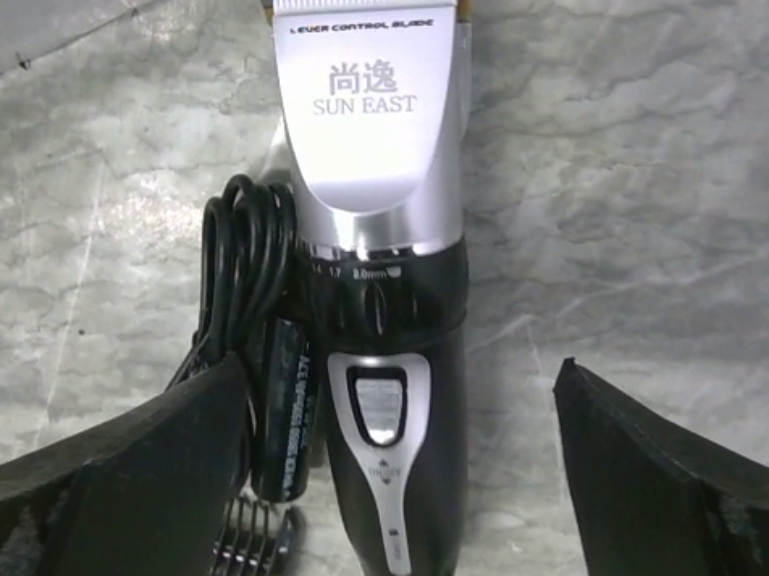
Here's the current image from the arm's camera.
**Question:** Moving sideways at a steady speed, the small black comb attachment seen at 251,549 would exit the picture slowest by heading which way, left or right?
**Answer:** right

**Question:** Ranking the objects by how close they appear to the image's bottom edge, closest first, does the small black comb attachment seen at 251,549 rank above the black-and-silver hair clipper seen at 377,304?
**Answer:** yes

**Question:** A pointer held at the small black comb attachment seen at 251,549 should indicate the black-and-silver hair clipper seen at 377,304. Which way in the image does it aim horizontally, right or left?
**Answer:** right

